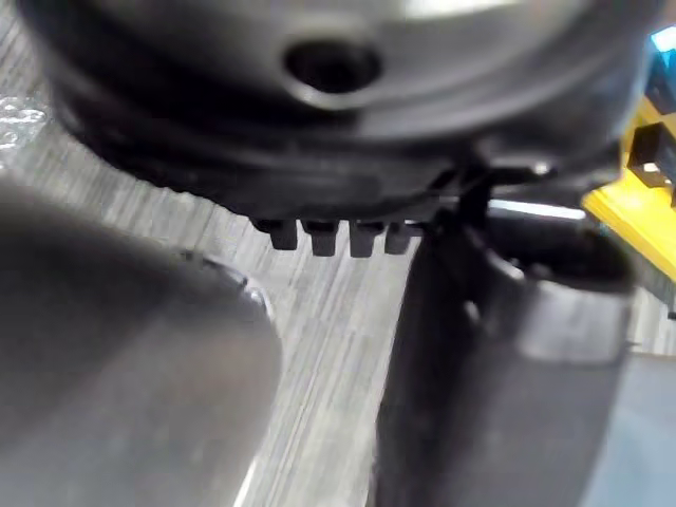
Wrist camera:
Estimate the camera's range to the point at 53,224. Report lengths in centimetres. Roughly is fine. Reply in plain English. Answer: Approximately 8 centimeters.
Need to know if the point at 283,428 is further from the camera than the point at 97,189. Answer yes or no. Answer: Yes.
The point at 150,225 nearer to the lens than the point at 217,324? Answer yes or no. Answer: No.
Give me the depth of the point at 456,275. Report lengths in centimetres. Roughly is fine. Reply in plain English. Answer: Approximately 5 centimeters.
